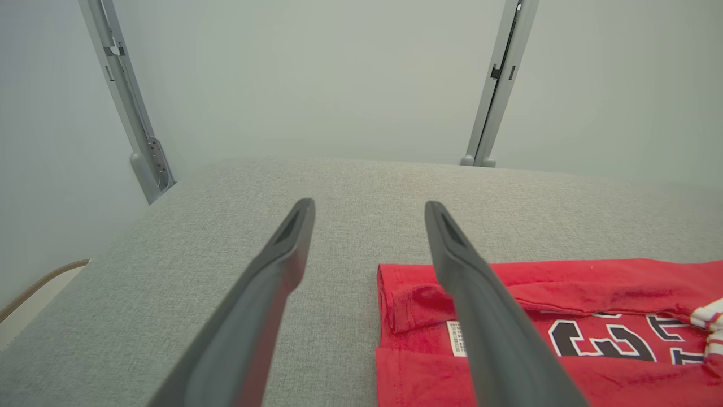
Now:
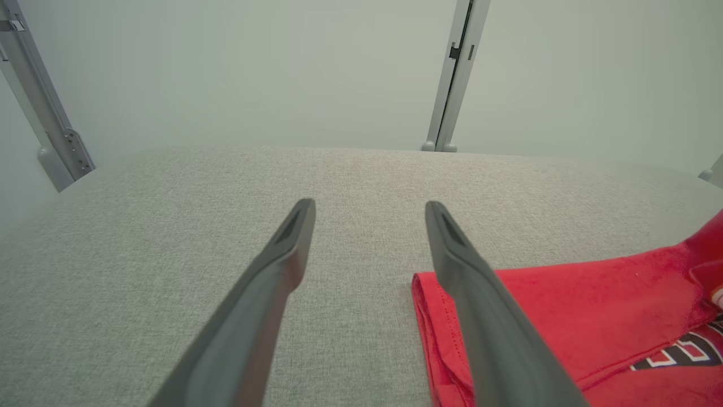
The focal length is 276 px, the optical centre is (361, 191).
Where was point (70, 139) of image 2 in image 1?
[152, 146]
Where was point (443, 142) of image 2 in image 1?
[482, 156]
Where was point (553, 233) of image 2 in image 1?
[586, 243]
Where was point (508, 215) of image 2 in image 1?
[544, 226]
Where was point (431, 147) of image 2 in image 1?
[470, 161]
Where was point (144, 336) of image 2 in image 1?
hidden
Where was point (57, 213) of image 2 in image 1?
[174, 208]
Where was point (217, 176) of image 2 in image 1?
[293, 183]
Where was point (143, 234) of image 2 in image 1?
[245, 226]
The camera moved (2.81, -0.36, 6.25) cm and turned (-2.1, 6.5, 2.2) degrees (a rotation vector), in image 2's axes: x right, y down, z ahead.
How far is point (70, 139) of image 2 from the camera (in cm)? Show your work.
In image 1: (152, 146)
Lens distortion: too large to triangulate
Depth ~ 71.6 cm
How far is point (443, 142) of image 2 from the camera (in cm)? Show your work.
In image 1: (482, 156)
Lens distortion: small
Without the rotation = (482, 156) rotated by (2.1, -6.5, -2.2) degrees = (445, 143)
Parallax in x = 445 - 443 = 2 px, too small to triangulate
Depth ~ 81.7 cm
